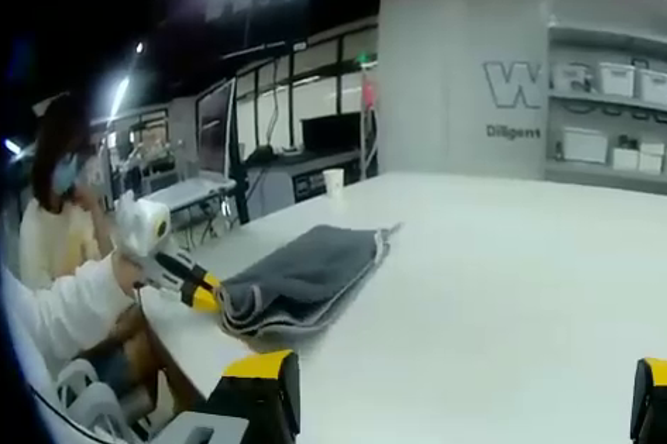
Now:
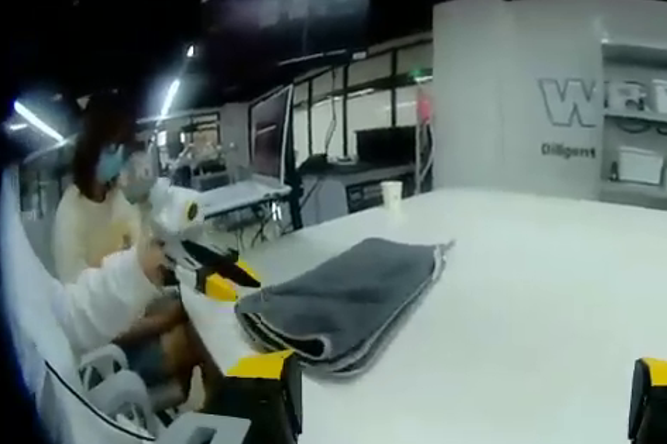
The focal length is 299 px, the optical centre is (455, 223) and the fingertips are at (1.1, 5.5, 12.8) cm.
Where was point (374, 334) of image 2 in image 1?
[316, 317]
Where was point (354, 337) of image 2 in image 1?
[300, 319]
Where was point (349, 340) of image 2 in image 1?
[294, 322]
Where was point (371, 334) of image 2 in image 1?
[314, 317]
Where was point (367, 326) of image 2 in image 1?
[311, 308]
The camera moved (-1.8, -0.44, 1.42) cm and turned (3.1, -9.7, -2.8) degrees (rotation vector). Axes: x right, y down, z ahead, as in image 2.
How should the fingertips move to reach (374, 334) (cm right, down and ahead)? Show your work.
Match in image 1: (316, 317)
Lens distortion: too large to triangulate
Depth ≈ 31.3 cm
Right of the camera ≈ -9.2 cm
Down from the camera ≈ 12.6 cm
From the fingertips = (right, down, depth) − fingertips = (-9.2, 12.6, 31.3) − (1.1, 5.5, 12.8) = (-10.3, 7.1, 18.5) cm
Would closing now pinch that exact spot? no
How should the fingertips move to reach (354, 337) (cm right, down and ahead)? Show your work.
Match in image 1: (300, 319)
Lens distortion: too large to triangulate
Depth ≈ 29.2 cm
Right of the camera ≈ -10.9 cm
Down from the camera ≈ 12.3 cm
From the fingertips = (right, down, depth) − fingertips = (-10.9, 12.3, 29.2) − (1.1, 5.5, 12.8) = (-12.0, 6.8, 16.4) cm
Would closing now pinch that exact spot? no
